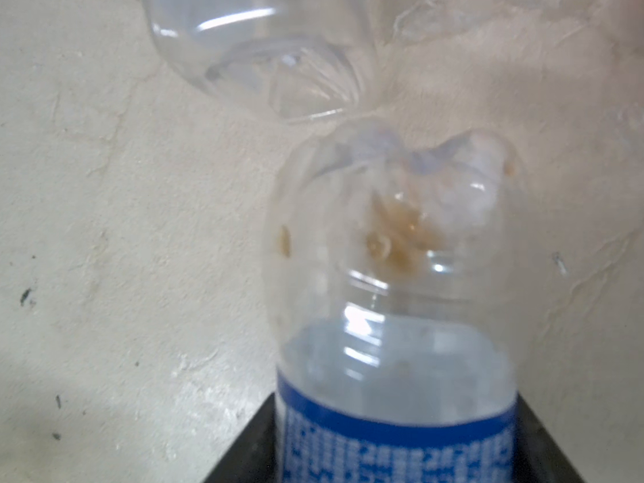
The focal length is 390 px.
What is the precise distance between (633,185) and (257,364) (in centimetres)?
13.4

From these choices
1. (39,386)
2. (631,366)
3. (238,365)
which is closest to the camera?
(631,366)

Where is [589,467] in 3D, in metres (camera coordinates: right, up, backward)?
(0.082, -0.064, -0.111)

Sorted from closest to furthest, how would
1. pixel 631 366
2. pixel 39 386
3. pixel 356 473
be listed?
pixel 356 473 < pixel 631 366 < pixel 39 386

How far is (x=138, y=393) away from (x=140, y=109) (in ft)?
0.31

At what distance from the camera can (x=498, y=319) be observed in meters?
0.12

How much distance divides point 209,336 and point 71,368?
0.05 meters

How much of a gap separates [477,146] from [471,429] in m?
0.08

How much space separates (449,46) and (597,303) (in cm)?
9.1

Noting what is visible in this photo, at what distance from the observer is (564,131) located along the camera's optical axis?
4.33 inches

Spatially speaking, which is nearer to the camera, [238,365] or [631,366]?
[631,366]

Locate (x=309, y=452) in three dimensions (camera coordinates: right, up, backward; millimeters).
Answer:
(-1, -34, -72)

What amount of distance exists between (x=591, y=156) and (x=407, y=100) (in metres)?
0.06

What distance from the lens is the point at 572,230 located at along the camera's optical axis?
11.0 centimetres

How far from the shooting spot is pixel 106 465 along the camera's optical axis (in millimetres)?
158

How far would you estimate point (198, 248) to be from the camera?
14.7cm

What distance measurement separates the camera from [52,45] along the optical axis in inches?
6.39

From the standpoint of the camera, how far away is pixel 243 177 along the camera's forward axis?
0.464 ft

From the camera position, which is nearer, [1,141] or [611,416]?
[611,416]

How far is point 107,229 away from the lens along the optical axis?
0.514 feet

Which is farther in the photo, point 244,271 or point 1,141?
point 1,141

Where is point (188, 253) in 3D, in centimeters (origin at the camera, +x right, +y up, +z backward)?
(-4.5, -0.3, -14.8)

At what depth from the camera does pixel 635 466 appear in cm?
10.8
